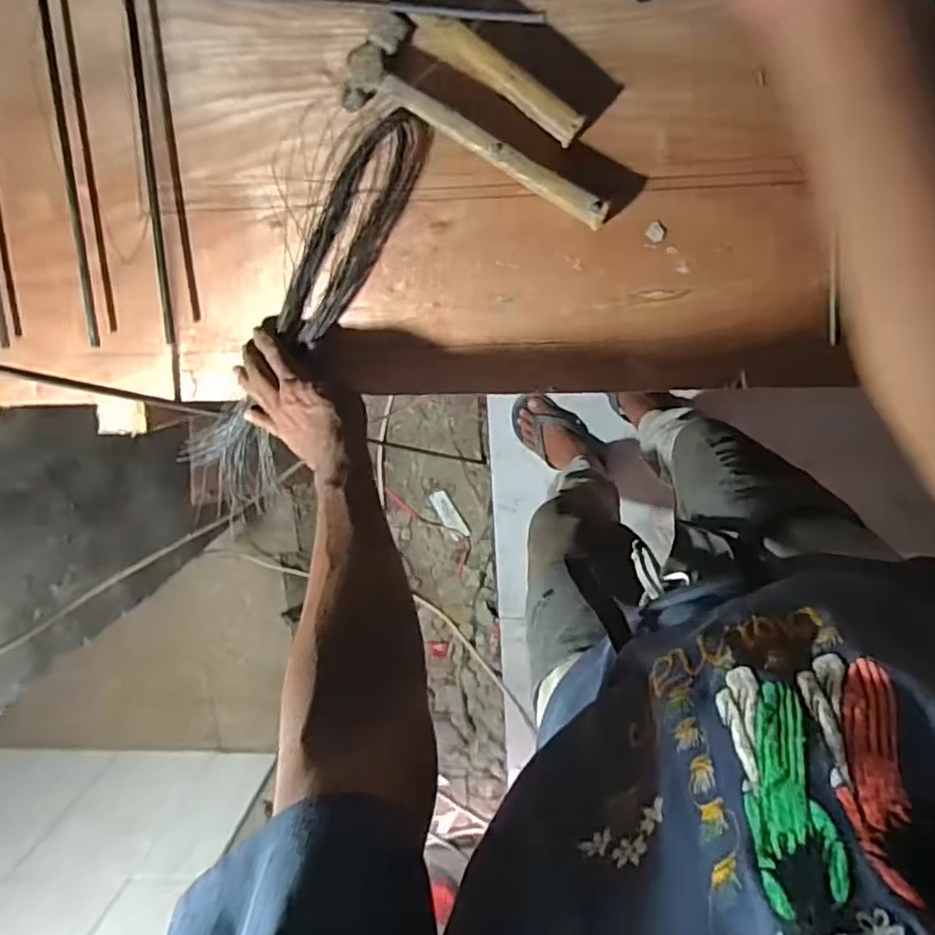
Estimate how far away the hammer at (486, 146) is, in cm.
60.3
